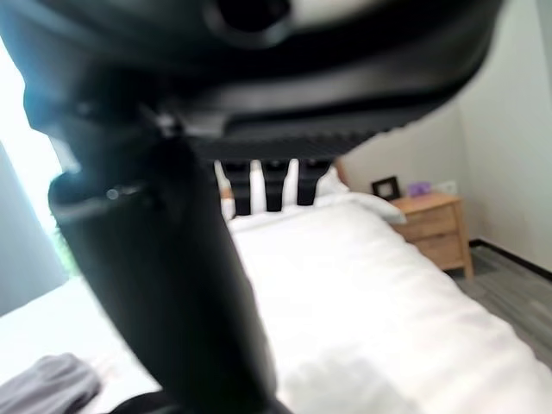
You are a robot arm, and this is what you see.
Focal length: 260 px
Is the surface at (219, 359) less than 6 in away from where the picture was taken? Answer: Yes.
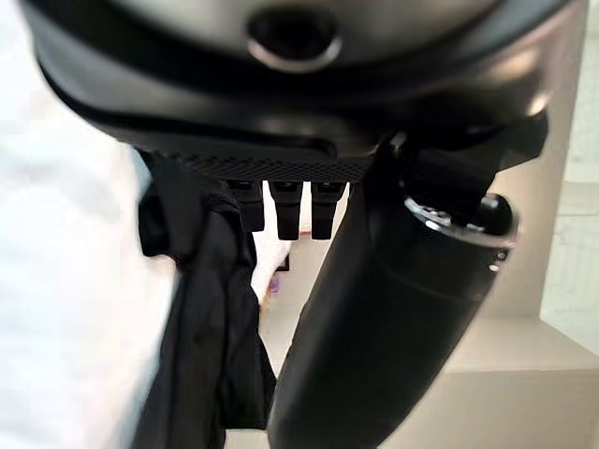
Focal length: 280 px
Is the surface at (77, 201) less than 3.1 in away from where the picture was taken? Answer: No.
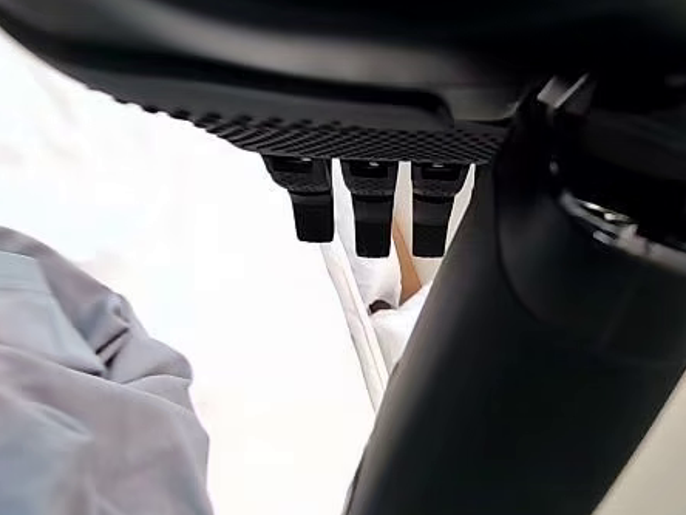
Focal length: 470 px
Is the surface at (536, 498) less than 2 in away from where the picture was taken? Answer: No.
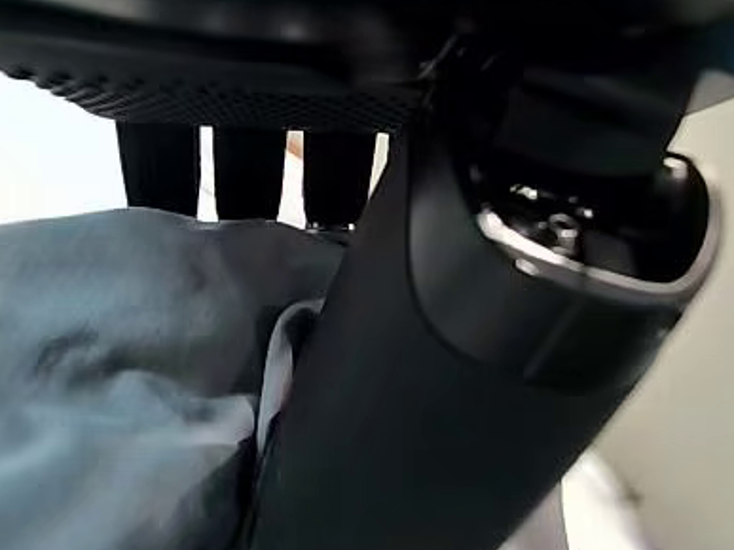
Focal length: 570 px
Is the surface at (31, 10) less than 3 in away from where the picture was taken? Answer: Yes.
